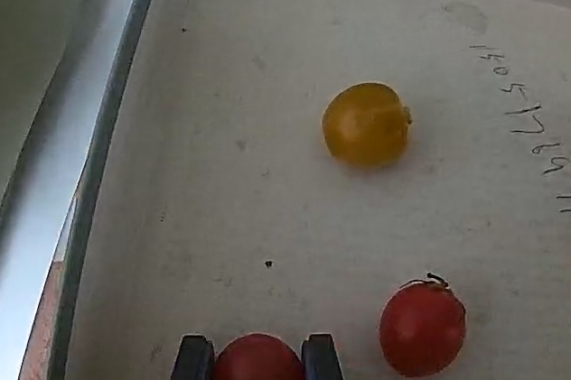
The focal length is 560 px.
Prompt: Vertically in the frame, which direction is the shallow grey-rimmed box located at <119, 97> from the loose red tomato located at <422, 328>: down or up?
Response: up

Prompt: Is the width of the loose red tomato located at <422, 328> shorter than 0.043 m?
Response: yes

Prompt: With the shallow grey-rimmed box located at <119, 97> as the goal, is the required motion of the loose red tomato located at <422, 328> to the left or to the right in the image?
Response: left

